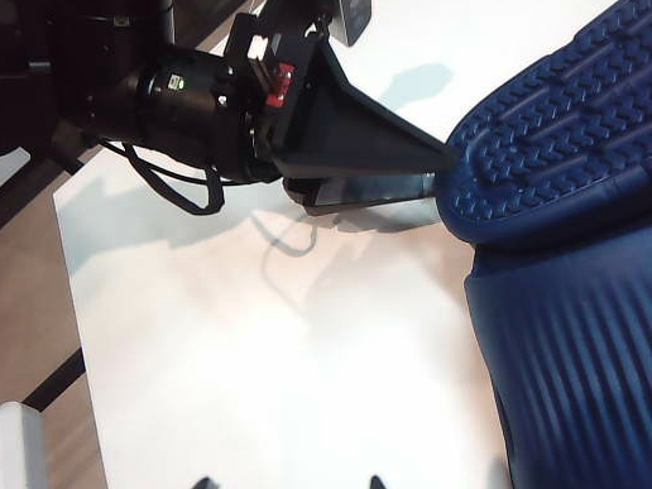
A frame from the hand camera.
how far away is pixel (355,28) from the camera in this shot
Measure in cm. About 31.8 centimeters from the camera.
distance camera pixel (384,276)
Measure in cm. It's about 33.8 centimeters away.
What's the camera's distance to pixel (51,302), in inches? 80.1 inches.
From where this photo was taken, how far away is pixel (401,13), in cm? Estimated at 48.2 centimeters.
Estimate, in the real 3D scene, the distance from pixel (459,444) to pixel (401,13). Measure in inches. roughly 14.2 inches
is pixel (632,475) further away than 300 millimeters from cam No.
